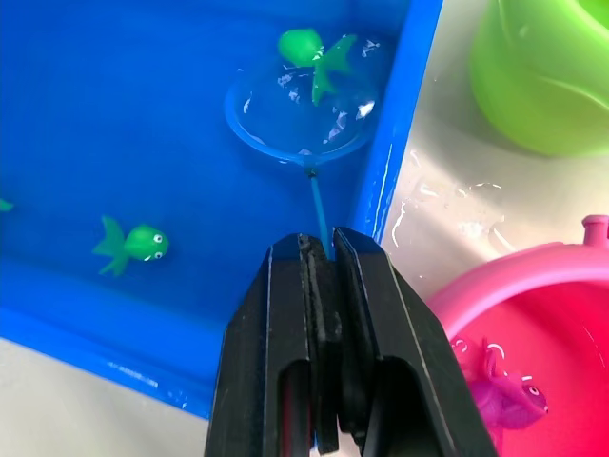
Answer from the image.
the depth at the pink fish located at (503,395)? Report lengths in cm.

The pink fish located at (503,395) sits 15.5 centimeters from the camera.

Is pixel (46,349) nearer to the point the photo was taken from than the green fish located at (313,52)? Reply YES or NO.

YES

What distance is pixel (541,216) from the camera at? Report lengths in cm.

The range from the camera to pixel (541,216) is 18.8 centimeters.

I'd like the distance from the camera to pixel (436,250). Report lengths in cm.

Seen from the camera, pixel (436,250) lies at a depth of 19.3 centimeters.

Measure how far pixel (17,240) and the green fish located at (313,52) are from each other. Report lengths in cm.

The straight-line distance between pixel (17,240) and the green fish located at (313,52) is 17.9 centimeters.

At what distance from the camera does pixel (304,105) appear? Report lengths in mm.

Pixel (304,105) has a depth from the camera of 177 millimeters.

